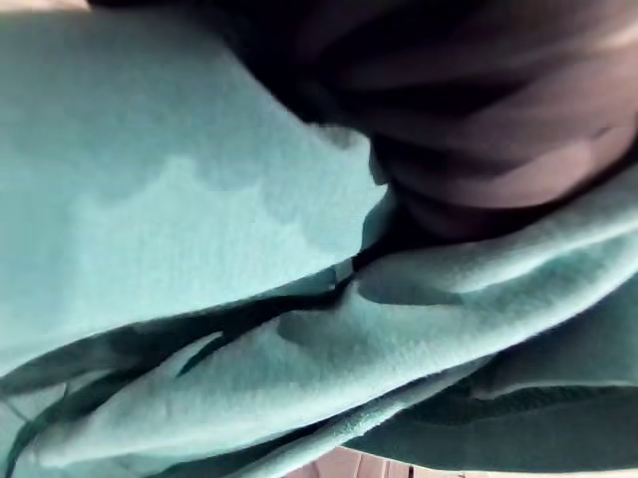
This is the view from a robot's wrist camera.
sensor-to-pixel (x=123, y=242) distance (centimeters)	8
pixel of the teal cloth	(x=200, y=250)
